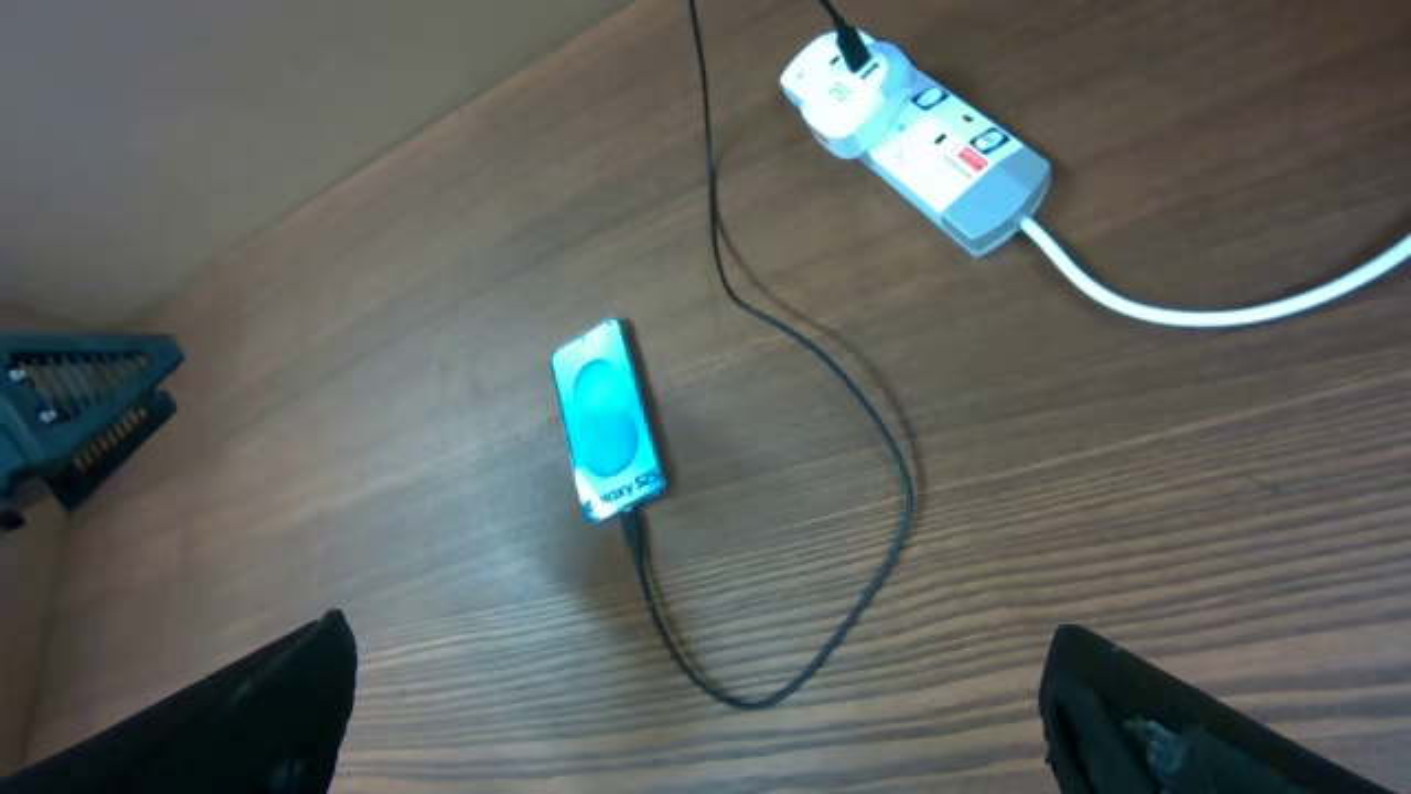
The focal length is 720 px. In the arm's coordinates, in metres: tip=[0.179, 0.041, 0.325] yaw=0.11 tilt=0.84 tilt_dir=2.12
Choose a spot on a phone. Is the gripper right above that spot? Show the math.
Phone: pixel (620, 477)
Where the gripper would land: (971, 636)
Gap right in the picture: about -0.223 m
Gap up in the picture: about 0.104 m
Picture right, in the arm's axes = (cos(yaw), sin(yaw)) = (cos(0.11), sin(0.11)) = (0.994, 0.110)
Picture up, in the arm's axes = (-sin(yaw), cos(yaw)) = (-0.110, 0.994)
Move = gap right * picture right + gap up * picture up = -0.223 * (0.994, 0.110) + 0.104 * (-0.110, 0.994) = (-0.233, 0.079) m
Goal = tip + move = (0.179, 0.041) + (-0.233, 0.079) = (-0.054, 0.120) m
Distance to move = sqrt((-0.233)^2 + 0.079^2) = 0.246 m
Lined up (within 0.02 m)? 0.246 >= 0.02, so no
